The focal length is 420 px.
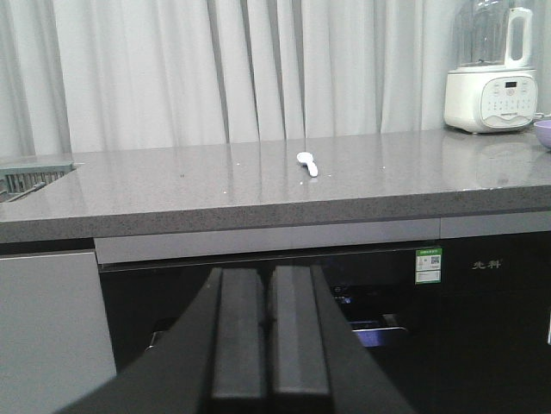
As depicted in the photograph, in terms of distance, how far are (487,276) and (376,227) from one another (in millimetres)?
229

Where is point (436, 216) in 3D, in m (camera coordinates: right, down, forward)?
(0.294, 0.046, 0.731)

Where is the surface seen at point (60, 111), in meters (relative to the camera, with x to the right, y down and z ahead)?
(-0.640, -0.244, 1.352)

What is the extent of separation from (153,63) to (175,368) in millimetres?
1329

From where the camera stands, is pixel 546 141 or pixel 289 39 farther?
pixel 289 39

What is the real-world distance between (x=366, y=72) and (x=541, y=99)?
1.827 feet

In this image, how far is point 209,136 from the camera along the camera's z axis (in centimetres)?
133.5

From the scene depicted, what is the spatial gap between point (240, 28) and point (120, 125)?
0.476m

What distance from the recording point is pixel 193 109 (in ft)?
4.340

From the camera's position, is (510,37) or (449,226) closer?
(449,226)

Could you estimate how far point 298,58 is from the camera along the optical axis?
1291 millimetres

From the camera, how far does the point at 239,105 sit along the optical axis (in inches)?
51.30

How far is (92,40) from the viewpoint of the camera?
128.6 centimetres

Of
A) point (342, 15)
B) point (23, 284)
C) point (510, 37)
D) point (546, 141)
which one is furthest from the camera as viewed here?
point (342, 15)

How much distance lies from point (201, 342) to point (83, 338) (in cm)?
78.5

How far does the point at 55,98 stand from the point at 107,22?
287mm

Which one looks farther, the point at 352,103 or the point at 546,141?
the point at 352,103

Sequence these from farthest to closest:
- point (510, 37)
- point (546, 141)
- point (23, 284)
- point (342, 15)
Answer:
point (342, 15), point (510, 37), point (546, 141), point (23, 284)

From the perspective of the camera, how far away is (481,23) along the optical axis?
1.148 metres

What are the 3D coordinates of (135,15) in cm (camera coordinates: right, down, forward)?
(-37.6, -51.0, 125.6)

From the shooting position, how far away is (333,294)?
2.488 ft

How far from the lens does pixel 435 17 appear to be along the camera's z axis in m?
1.246

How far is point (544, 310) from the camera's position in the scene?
78.9cm
